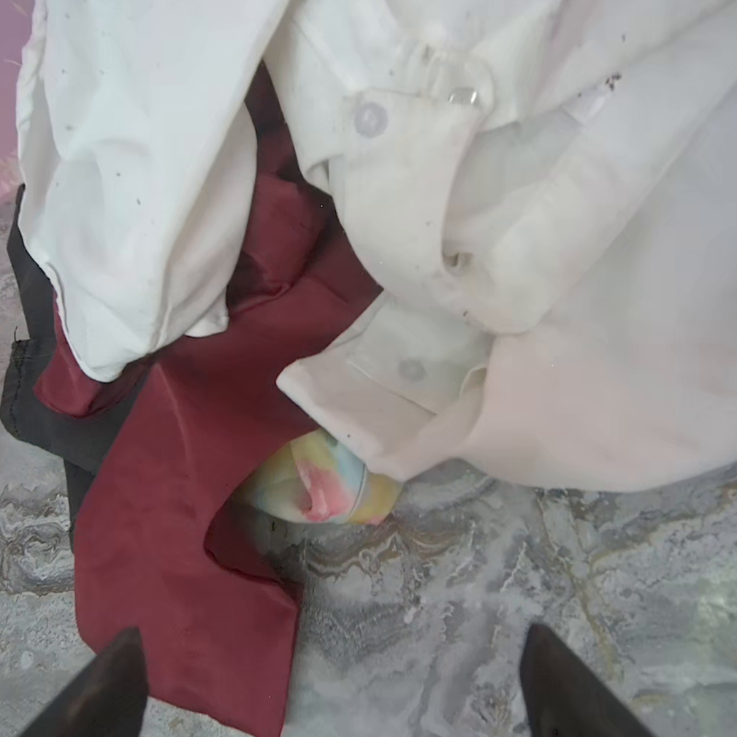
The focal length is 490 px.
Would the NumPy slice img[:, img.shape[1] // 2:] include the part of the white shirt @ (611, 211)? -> yes
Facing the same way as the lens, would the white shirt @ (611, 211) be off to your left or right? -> right
